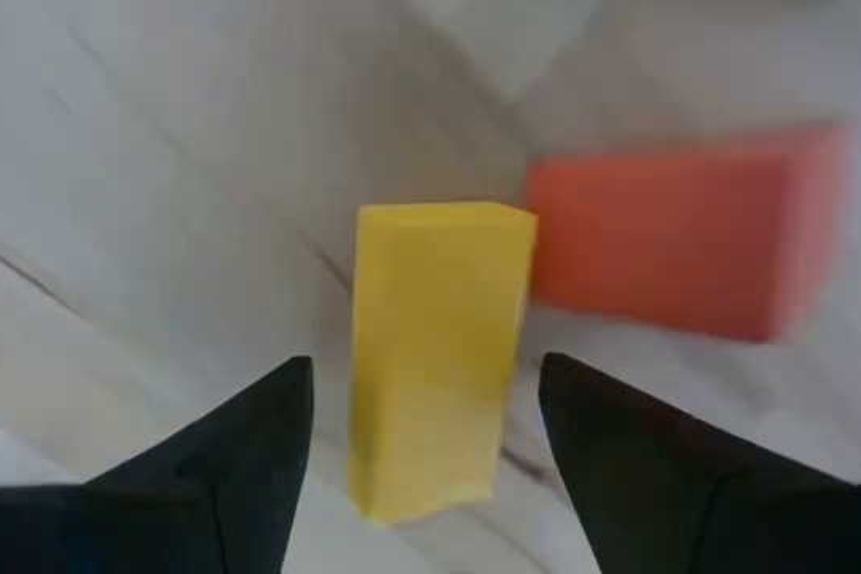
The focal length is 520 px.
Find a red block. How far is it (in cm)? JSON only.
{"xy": [689, 230], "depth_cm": 8.3}
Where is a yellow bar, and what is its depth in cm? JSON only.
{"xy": [445, 252], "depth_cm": 8.1}
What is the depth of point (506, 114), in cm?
9.5
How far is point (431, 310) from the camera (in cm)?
8.4
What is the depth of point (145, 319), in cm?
11.3
